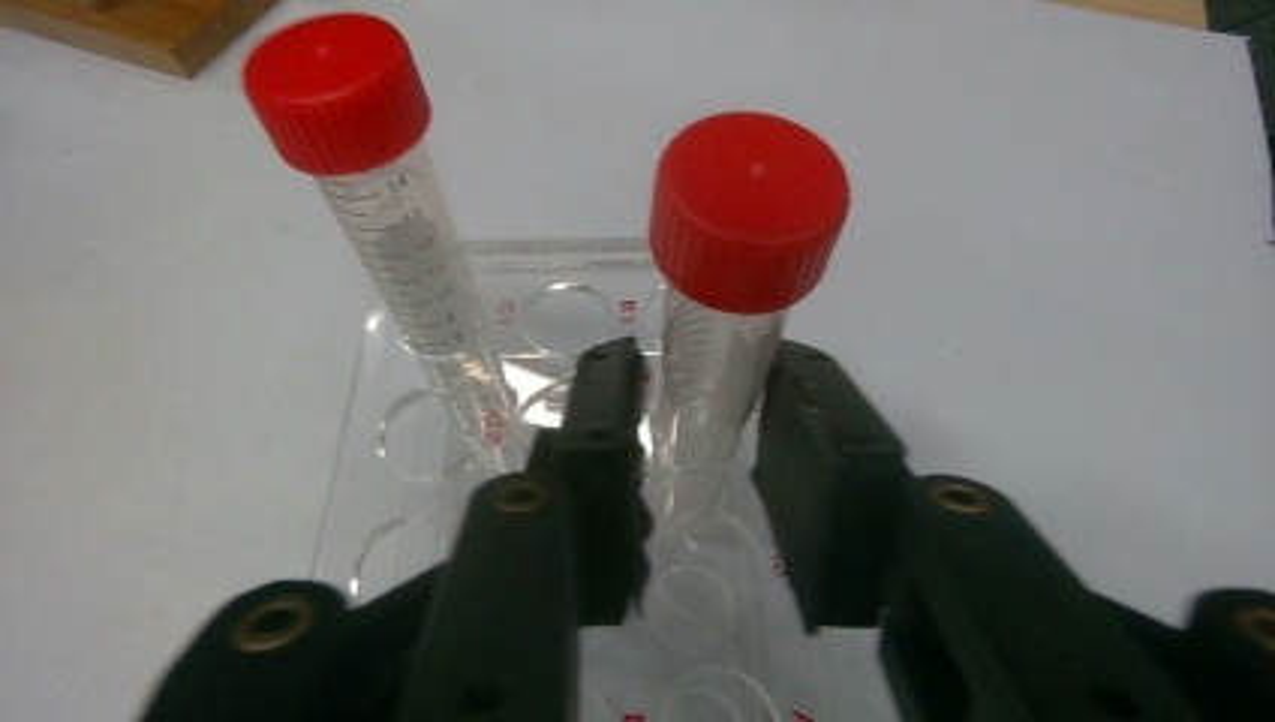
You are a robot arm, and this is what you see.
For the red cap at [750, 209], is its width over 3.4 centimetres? no
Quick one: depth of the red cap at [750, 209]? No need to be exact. Close to 5 centimetres.
